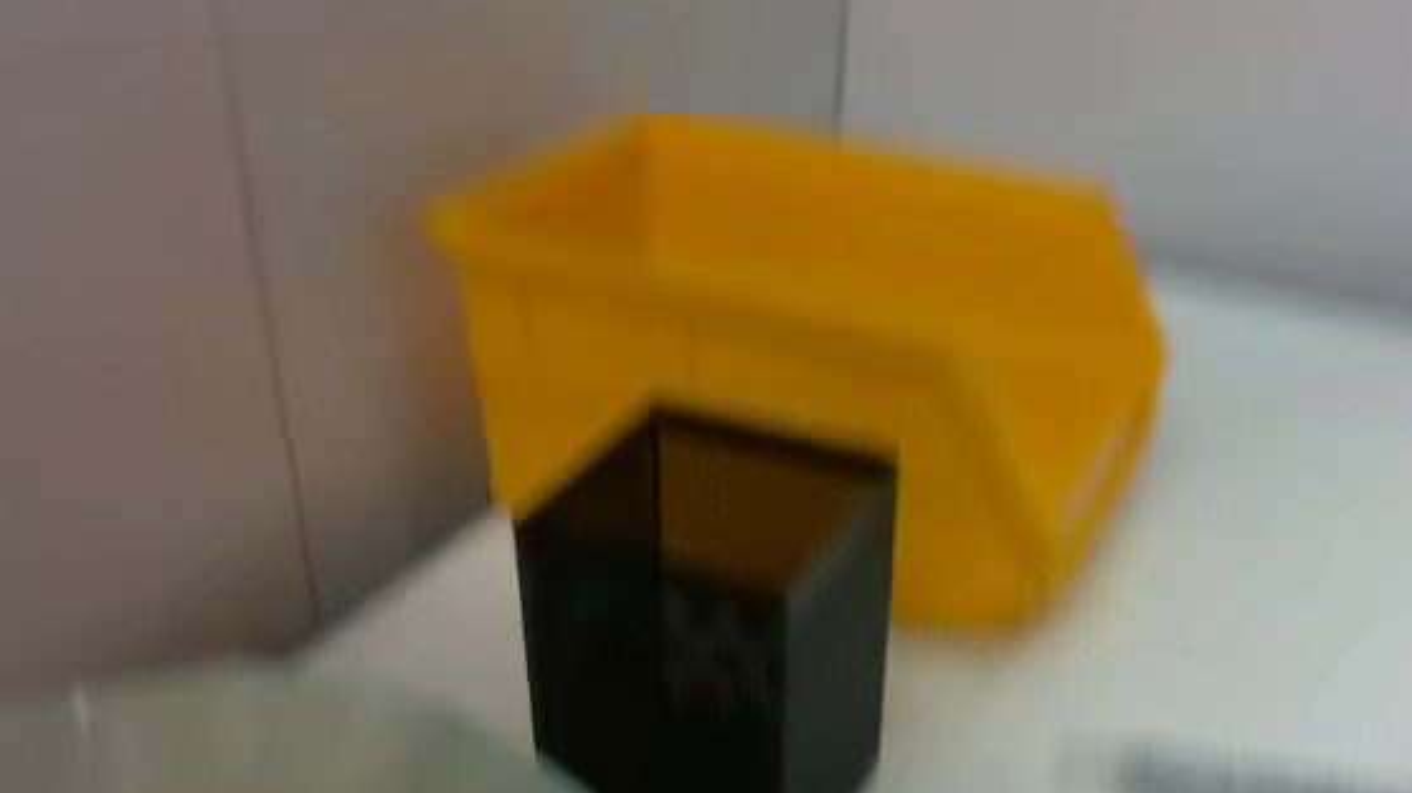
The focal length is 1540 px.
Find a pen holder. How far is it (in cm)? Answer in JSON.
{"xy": [706, 573], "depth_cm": 34.2}
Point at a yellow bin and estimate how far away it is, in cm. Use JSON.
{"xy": [949, 371], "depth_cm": 43.8}
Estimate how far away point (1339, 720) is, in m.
0.476
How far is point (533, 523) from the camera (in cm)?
35.8
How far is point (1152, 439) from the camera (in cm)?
62.6
